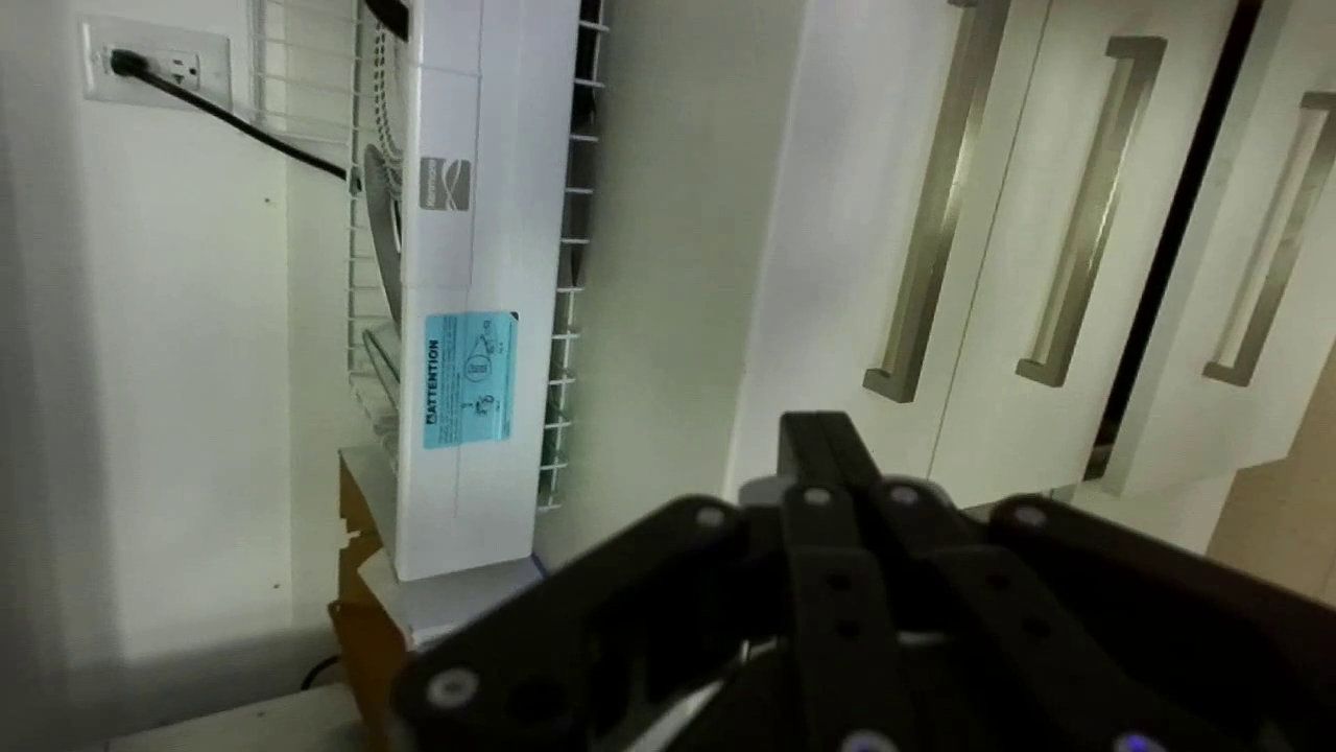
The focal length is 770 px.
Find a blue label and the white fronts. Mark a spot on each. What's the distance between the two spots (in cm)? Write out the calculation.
Blue label: at (470, 382), depth: about 52.4 cm
White fronts: at (1066, 157), depth: about 51.4 cm
Difference in the image plane: about 43.0 cm
Depth difference = 52.4 - 51.4 = 1.0 cm
Total distance = sqrt(difference in the image plane^2 + depth difference^2) = sqrt(43.0^2 + 1.0^2) = 43.0 cm
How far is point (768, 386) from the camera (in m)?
0.43
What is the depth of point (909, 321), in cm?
46.4
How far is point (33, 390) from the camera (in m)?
0.78
